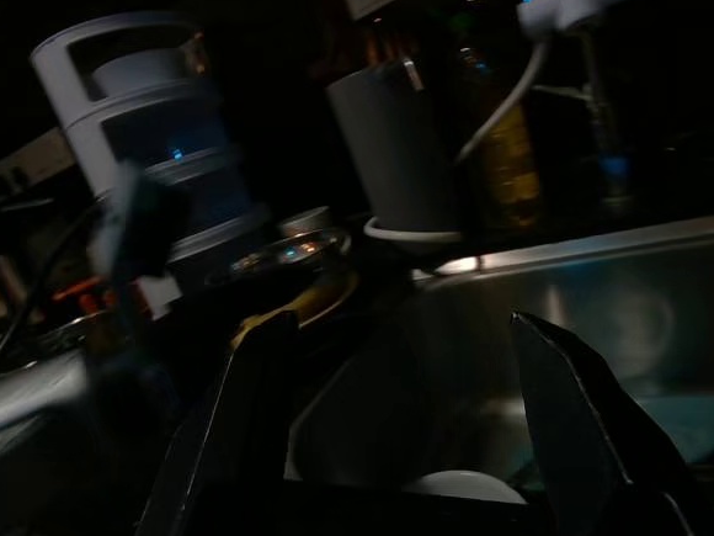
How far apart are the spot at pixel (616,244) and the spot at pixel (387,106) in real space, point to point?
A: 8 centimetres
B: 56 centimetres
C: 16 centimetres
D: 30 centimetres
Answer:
D
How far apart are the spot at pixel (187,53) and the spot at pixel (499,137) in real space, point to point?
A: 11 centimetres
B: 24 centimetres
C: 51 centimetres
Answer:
C
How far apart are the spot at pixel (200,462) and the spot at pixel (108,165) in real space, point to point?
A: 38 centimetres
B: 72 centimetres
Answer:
B
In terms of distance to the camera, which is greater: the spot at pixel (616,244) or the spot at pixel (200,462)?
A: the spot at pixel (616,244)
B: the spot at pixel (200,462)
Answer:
A
